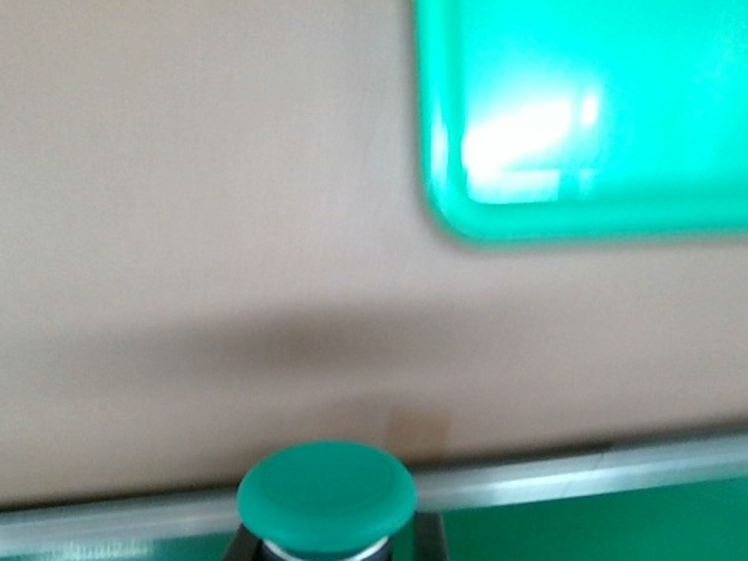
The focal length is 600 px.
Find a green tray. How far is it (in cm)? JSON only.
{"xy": [606, 96], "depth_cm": 26.3}
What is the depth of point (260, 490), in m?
0.132
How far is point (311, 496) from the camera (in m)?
0.129
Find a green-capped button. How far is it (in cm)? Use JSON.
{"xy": [328, 498], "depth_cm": 12.9}
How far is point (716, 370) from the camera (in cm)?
28.2
